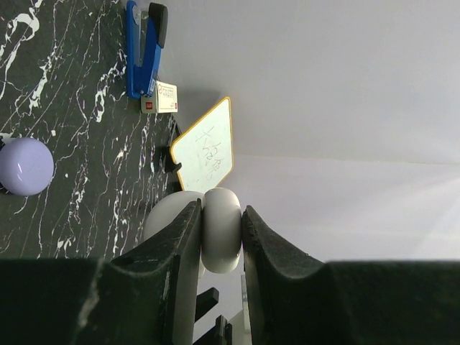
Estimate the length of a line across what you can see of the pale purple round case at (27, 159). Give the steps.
Physical span ≈ 4.9 cm
Endpoints: (27, 137), (27, 196)
Apparent span = 196 − 137 = 59 px
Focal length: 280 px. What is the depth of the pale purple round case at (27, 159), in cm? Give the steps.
Depth = focal length × physical span ÷ apparent span = 280 × 4.9 ÷ 59 = 23.3 cm
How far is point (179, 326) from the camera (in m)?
0.079
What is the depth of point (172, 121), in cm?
70.5
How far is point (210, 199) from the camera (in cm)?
14.1
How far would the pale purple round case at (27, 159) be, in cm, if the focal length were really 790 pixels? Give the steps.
Depth = focal length × physical span ÷ apparent span = 790 × 4.9 ÷ 59 = 65.6 cm
